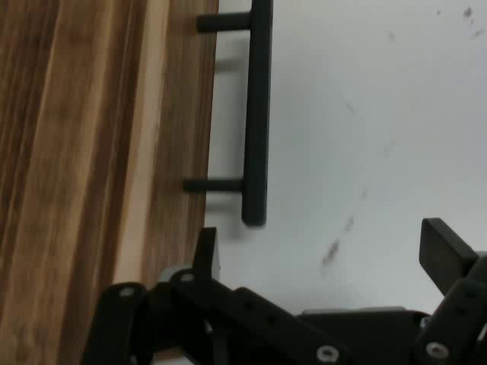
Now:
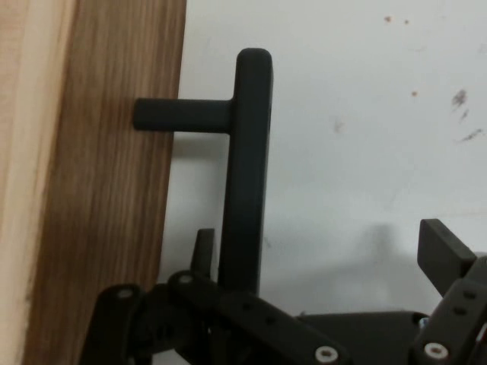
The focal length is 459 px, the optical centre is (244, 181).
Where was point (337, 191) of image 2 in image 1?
[395, 82]
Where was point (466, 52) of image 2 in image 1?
out of view
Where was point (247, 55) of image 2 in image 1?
out of view
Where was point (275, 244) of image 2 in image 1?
[358, 117]
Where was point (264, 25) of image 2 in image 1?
out of view
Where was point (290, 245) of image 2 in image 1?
[367, 117]
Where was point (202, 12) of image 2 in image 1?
out of view
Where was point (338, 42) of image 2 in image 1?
out of view
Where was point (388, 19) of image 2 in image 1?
out of view
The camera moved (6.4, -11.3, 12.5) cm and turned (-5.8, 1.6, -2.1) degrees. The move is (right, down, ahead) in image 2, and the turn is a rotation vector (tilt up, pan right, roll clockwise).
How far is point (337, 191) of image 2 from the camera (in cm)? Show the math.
Match in image 1: (395, 82)
Lens distortion: small
With the camera's turn undone = (395, 82) rotated by (5.8, -1.6, 2.1) degrees = (389, 39)
Parallax in y = 39 - 191 = -152 px
Pixels from centre = 39 - 181 = -142 px
Depth = (focal length * move down - pixels from centre * move ahead) / parallax = (459 * (-11.3) - (-142) * 12.5) / (-152) = (-5186.7 - (-1775)) / (-152) = -3411.7 / (-152) = 22.4 cm
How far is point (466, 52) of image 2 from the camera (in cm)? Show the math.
Match in image 1: out of view, so can't triangulate
Depth by eye ~ 23.3 cm
